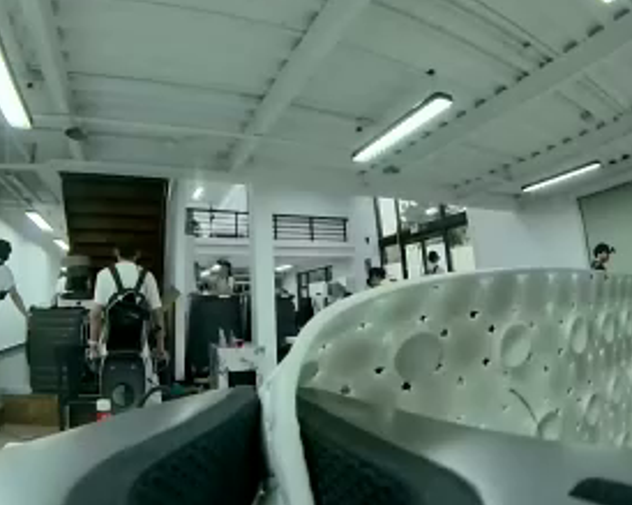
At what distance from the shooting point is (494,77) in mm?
2523

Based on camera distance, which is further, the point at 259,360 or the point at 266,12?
the point at 259,360

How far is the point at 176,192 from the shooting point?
3.749m

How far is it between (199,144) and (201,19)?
1704 millimetres

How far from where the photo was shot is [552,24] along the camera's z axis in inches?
74.53

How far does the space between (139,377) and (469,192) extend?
5.308 m

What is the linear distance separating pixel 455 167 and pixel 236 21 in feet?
12.059

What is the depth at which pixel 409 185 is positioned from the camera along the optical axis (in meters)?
4.989

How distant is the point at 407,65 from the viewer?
7.750ft

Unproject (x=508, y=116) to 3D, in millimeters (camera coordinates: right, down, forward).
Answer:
(1994, -1326, 3248)

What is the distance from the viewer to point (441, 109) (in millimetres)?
2451

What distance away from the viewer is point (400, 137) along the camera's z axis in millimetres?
2854

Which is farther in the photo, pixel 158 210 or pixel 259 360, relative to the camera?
pixel 158 210

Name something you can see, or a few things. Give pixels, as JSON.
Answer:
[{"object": "mat", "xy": [499, 353]}]

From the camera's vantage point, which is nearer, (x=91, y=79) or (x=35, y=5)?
(x=35, y=5)

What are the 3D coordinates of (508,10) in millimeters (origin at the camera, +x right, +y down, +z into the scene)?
(1268, -1461, 1797)

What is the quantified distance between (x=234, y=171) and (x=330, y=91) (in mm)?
1533

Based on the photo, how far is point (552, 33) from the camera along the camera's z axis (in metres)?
1.979
